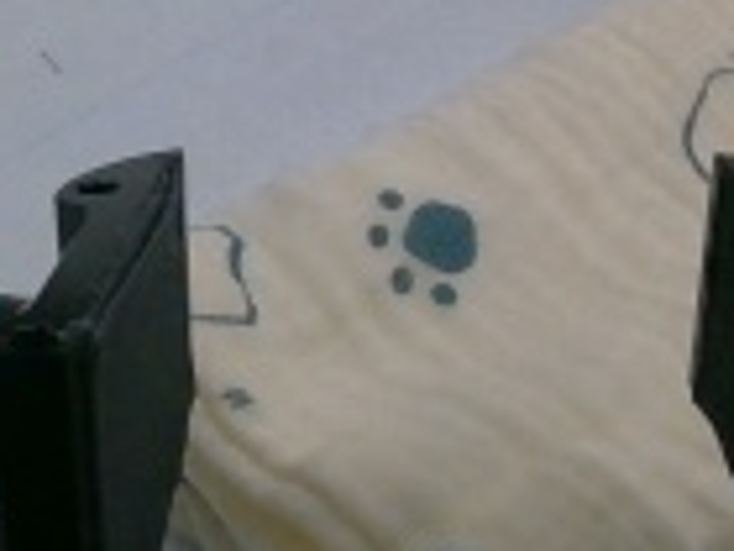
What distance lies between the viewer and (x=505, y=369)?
13.3 cm

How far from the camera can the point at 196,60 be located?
0.184 meters

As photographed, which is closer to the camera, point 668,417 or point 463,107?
point 668,417

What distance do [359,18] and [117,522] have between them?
133 mm

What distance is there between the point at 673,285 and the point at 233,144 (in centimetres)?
7.1

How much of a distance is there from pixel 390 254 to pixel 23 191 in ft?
0.193

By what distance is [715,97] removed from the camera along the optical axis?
166mm

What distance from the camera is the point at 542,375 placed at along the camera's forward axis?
132mm

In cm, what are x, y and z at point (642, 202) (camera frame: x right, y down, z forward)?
(3.7, -1.0, 15.4)

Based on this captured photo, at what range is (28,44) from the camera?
0.593ft

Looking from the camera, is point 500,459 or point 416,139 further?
point 416,139

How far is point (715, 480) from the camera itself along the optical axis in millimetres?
124

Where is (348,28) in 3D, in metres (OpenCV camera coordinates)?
(-0.003, -0.042, 0.193)

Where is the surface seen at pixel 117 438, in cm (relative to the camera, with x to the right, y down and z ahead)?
(-1.7, 1.1, 7.7)

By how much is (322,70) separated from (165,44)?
2.6 cm

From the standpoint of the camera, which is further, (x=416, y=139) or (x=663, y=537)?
(x=416, y=139)

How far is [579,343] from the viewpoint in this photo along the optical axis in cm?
13.7

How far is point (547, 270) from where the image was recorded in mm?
146

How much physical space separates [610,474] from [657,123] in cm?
6.2

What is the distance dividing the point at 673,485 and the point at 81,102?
10.6 centimetres

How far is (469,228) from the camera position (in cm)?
14.8
